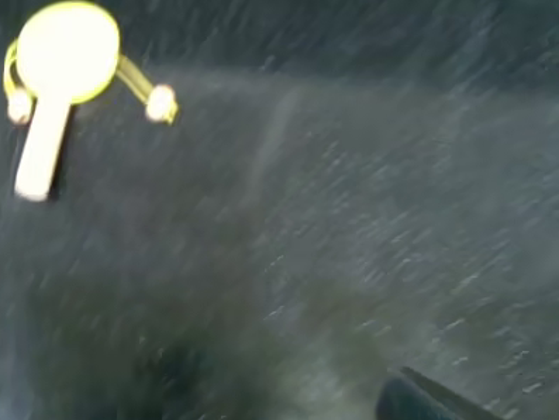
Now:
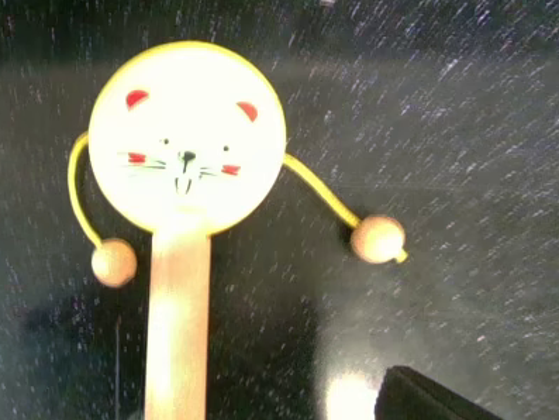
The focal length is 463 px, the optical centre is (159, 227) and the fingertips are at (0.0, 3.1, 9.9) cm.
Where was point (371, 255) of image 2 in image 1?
[153, 115]
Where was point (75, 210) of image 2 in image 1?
[4, 83]
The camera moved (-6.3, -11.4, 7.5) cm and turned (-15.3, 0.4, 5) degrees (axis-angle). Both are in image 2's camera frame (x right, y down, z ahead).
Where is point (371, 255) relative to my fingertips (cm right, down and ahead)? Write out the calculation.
In image 1: (153, 115)
Lens distortion: small
With the camera's turn undone = (153, 115) rotated by (15.3, -0.4, -5) degrees = (132, -27)
Disparity in y = -27 − 255 = -282 px
Pixels from centre = -27 − 227 = -254 px
Depth = (focal length × move down − pixels from centre × move ahead) / disparity = (463 × (-11.4) − (-254) × 7.5) / (-282) = (-5278.2 − (-1905)) / (-282) = -3373.2 / (-282) = 12.0 cm
Right of the camera = (x − centre x) × depth / focal length = (371 − 159) × 12.0 / 463 = 5.5 cm
Down from the camera = (y − centre y) × depth / focal length = (255 − 227) × 12.0 / 463 = 0.7 cm
Offset = (right, down, depth) − fingertips = (5.5, 0.7, 12.0) − (0.0, 3.1, 9.9) = (5.5, -2.4, 2.1) cm
Would the fingertips close on that exact spot? no
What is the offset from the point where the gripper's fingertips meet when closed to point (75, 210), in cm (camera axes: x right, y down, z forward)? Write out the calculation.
In image 1: (4, 83)
Lens distortion: small
With the camera's turn undone = (4, 83) rotated by (15.3, -0.4, -5) degrees = (-39, -52)
Disparity in y = -52 − 210 = -262 px
Pixels from centre = -52 − 227 = -279 px
Depth = (focal length × move down − pixels from centre × move ahead) / disparity = (463 × (-11.4) − (-279) × 7.5) / (-262) = (-5278.2 − (-2092.5)) / (-262) = -3185.7 / (-262) = 12.2 cm
Right of the camera = (x − centre x) × depth / focal length = (75 − 159) × 12.2 / 463 = -2.2 cm
Down from the camera = (y − centre y) × depth / focal length = (210 − 227) × 12.2 / 463 = -0.4 cm
Offset = (right, down, depth) − fingertips = (-2.2, -0.4, 12.2) − (0.0, 3.1, 9.9) = (-2.2, -3.5, 2.3) cm
Would the fingertips close on that exact spot? no
